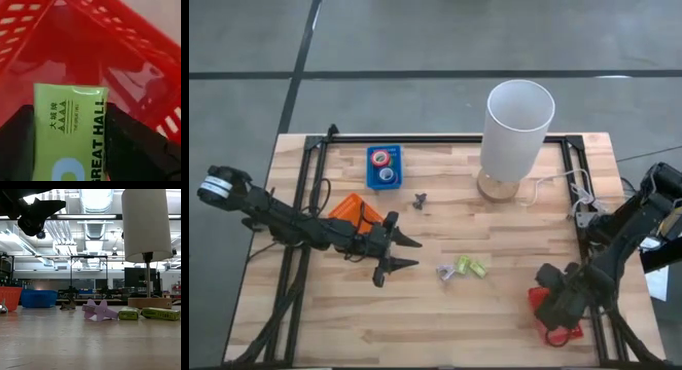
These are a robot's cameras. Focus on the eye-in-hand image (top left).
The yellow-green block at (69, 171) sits 10.1 cm from the camera.
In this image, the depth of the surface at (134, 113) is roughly 17.6 cm.
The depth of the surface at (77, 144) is 10.1 cm.
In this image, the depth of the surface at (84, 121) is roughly 10.2 cm.
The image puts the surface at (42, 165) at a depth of 10.0 cm.
